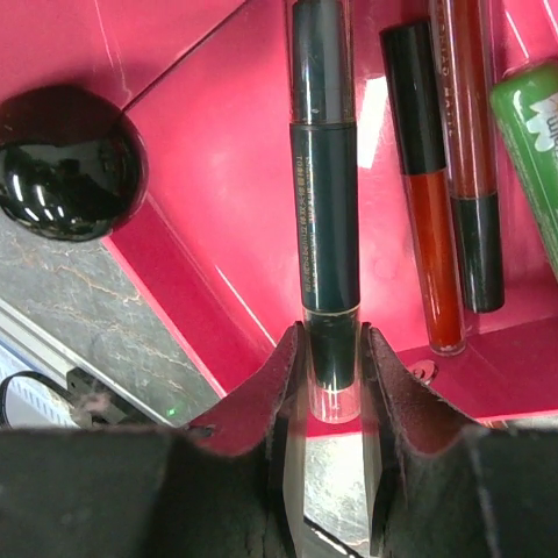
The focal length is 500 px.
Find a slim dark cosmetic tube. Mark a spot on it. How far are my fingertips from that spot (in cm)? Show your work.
Where the fingertips would meet: pixel (336, 337), depth ≈ 15.0 cm
Slim dark cosmetic tube: pixel (321, 81), depth ≈ 11.0 cm
Forward = object depth − fingertip depth = 11.0 − 15.0 = -4.0 cm
Right of the fingertips ≈ -0.3 cm
Down from the fingertips ≈ -6.0 cm
Straight-line distance = √(forward² + right² + down²) = √((-4.0)² + (-0.3)² + (-6.0)²) = 7.2 cm
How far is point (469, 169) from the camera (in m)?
0.138
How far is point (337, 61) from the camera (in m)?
0.109
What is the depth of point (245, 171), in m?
0.182
